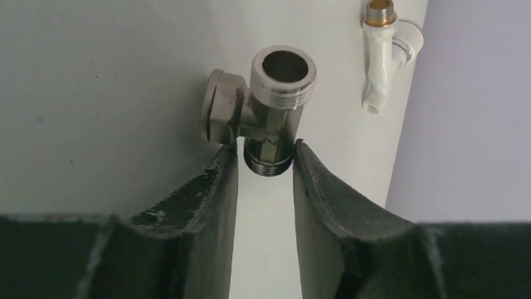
Toward which side of the picture must the white plastic tap at (x=384, y=52) be pushed to come into line with the gripper?
left
In this wrist-camera shot, is the grey metal T-shaped faucet fitting at (x=268, y=107) to the right or the left of the white plastic tap at (x=384, y=52)?
left
Which is it for the white plastic tap at (x=384, y=52) to reach the grey metal T-shaped faucet fitting at (x=268, y=107): farther from the camera, or closer to it?
closer
